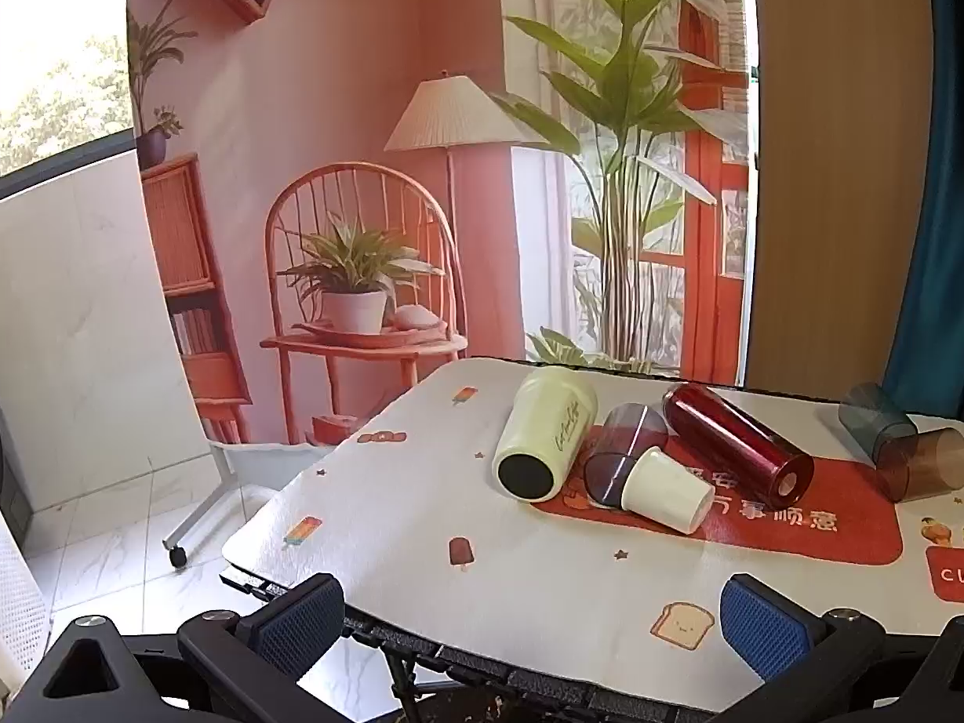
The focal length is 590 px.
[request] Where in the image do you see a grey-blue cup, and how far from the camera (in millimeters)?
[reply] 873,415, 562 mm
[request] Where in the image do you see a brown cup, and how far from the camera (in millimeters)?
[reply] 924,464, 481 mm
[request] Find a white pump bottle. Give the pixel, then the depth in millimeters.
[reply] This photo doesn't show any white pump bottle.
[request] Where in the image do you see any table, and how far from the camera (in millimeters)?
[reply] 540,600, 440 mm
